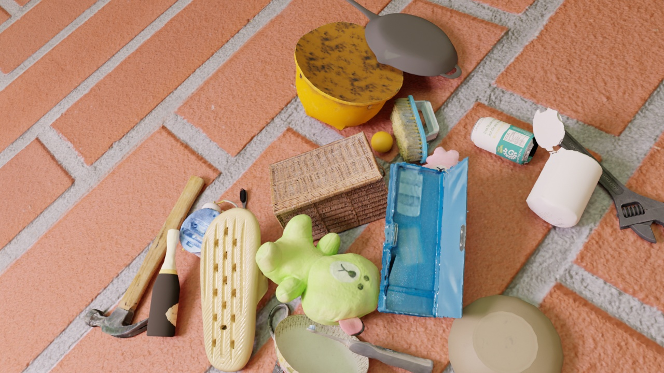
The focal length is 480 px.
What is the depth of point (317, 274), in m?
0.680
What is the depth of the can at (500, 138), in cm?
80.4
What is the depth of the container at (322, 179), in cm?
81.5
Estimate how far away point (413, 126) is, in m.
0.837
